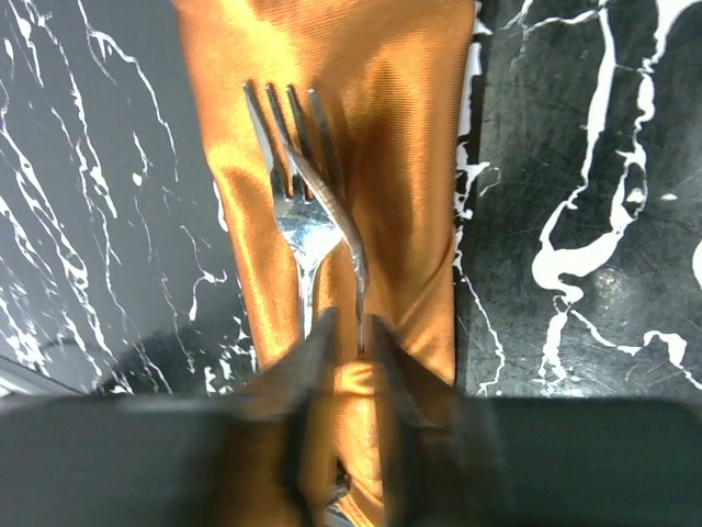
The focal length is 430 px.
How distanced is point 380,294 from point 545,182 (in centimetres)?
6.3

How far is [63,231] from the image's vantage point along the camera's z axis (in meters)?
0.26

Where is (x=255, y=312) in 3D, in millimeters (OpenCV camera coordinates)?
(-42, 18, 180)

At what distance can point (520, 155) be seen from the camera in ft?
0.40

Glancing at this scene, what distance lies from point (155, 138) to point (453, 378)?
0.529 feet

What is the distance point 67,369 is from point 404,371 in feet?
1.23

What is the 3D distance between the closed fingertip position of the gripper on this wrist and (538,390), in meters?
0.07

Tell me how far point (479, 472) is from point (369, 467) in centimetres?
18.5

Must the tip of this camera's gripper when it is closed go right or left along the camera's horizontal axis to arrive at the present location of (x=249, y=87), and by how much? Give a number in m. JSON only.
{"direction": "left", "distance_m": 0.029}

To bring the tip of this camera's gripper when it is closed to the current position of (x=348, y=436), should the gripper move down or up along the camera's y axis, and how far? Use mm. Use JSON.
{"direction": "down", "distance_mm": 57}

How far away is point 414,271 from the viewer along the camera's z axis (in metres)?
0.14

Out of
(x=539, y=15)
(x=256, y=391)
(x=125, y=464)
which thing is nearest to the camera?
(x=125, y=464)

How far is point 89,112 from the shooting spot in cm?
20.0

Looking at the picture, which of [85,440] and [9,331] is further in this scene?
[9,331]

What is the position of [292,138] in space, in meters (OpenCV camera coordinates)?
(-0.019, -0.039, 0.128)

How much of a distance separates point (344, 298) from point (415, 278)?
0.103ft

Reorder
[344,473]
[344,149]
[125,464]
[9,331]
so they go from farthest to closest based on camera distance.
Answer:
[9,331] → [344,473] → [344,149] → [125,464]

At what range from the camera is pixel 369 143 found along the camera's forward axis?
0.13 m

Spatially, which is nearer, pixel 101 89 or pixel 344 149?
pixel 344 149

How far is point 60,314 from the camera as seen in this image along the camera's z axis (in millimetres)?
317

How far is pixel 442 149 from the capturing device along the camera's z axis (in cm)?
12.3

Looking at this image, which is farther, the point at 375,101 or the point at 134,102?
the point at 134,102

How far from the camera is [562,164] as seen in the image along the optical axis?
11.7cm

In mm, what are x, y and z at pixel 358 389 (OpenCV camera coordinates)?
(1, 49, 174)

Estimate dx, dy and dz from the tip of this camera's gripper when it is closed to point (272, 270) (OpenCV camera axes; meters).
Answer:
(-0.030, -0.018, 0.017)

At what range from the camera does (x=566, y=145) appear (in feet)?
0.38
